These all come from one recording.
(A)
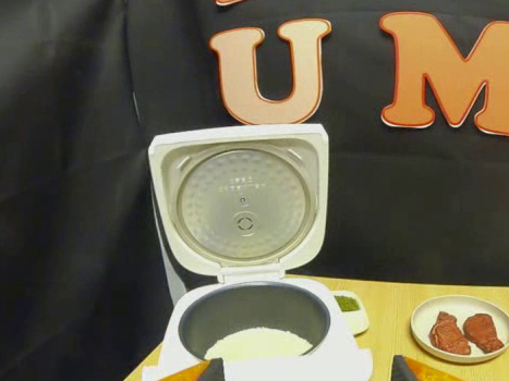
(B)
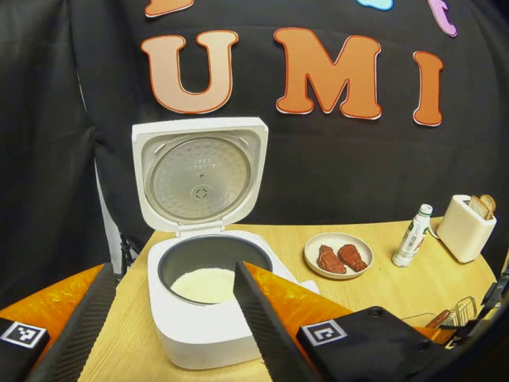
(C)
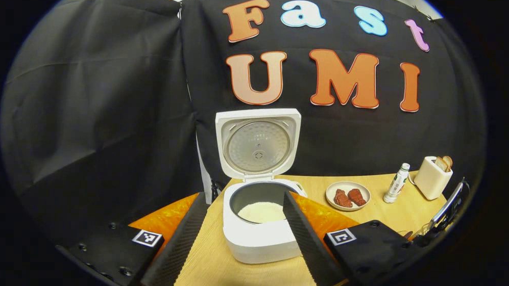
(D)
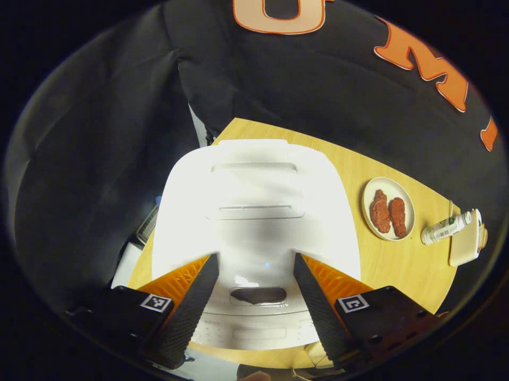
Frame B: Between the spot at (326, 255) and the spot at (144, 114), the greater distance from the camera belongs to the spot at (144, 114).
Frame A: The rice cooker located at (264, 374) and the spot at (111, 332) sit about 0.80m from each other.
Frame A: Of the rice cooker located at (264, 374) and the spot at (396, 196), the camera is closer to the rice cooker located at (264, 374).
